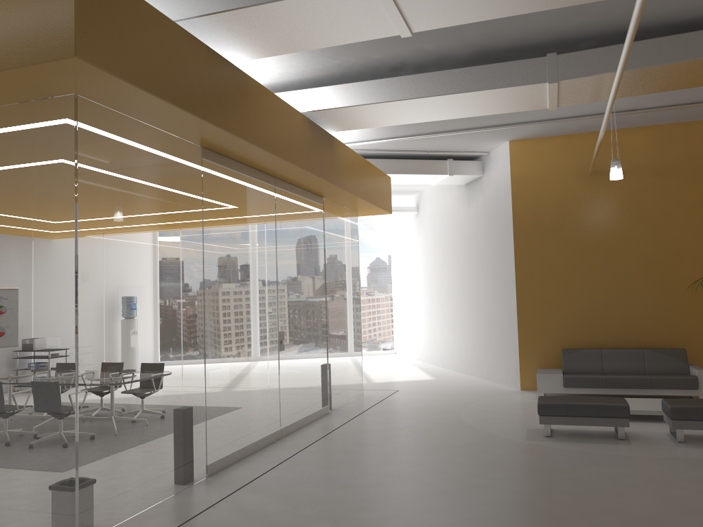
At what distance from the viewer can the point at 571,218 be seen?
420 inches

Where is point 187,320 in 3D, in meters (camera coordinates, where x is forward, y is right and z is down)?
(5.77, -1.55, 0.54)

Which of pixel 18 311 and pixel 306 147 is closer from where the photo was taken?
pixel 18 311

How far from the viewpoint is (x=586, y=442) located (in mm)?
6906

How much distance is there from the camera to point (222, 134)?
5725 millimetres

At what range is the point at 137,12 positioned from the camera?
448cm

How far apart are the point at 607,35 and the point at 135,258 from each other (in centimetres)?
545

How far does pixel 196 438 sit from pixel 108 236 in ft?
7.17

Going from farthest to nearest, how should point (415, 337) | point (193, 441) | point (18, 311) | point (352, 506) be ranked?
point (415, 337)
point (193, 441)
point (352, 506)
point (18, 311)

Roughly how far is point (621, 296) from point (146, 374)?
8.21 meters

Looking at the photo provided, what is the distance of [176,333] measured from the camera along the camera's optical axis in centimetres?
558

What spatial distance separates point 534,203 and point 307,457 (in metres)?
6.52

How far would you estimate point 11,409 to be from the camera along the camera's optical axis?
4.56m

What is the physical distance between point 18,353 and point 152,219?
1502mm

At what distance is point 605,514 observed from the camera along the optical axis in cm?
463

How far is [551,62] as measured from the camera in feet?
21.9

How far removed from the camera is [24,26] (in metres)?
4.01

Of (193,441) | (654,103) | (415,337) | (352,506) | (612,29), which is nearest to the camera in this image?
(352,506)

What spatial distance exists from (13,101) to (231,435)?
12.4ft

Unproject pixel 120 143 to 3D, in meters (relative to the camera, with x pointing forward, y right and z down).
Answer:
(4.97, -1.89, -0.98)

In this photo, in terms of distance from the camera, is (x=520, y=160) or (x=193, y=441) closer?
(x=193, y=441)

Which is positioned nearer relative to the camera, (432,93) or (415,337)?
(432,93)

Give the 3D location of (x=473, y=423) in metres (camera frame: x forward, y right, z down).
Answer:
(8.10, 1.62, 2.13)
